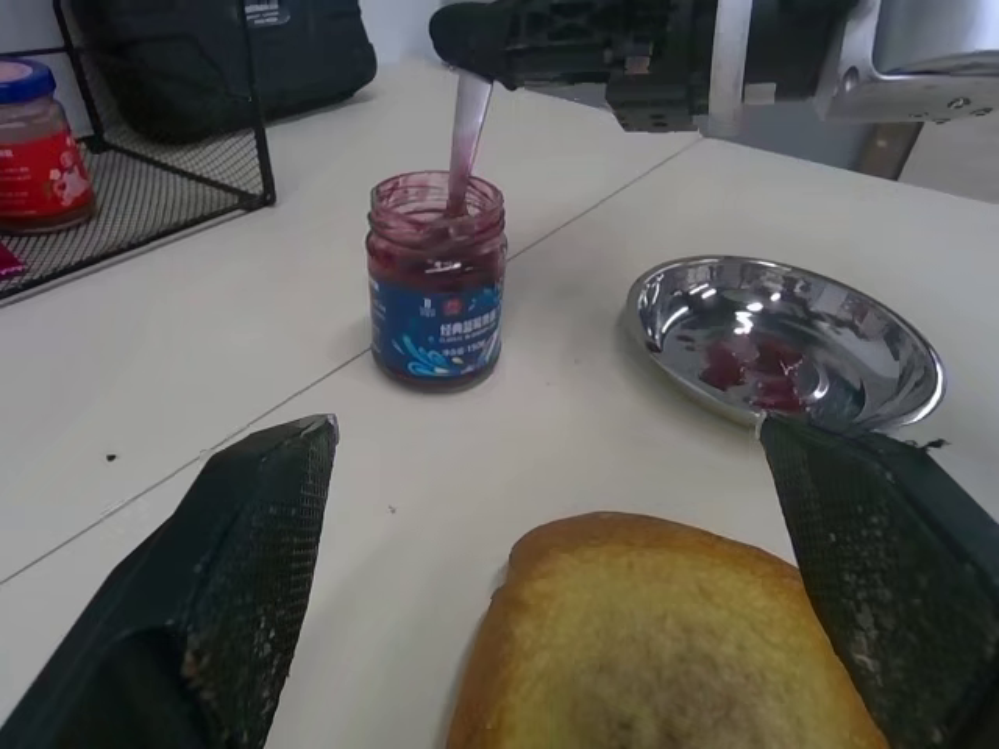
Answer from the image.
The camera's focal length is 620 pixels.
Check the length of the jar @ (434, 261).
8.9 cm
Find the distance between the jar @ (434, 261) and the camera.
23.2 cm
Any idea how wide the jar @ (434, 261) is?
5.2 cm
